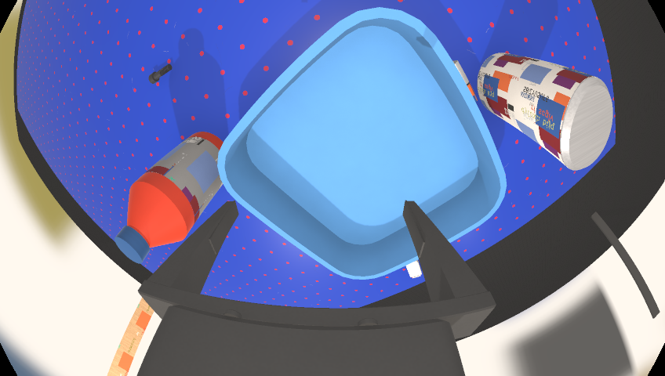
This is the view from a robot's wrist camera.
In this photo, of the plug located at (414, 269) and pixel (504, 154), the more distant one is the plug located at (414, 269).
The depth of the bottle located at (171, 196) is 15 centimetres.
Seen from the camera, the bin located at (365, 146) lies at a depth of 22 centimetres.
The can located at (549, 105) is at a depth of 9 centimetres.
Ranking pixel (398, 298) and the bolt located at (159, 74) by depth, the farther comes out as pixel (398, 298).
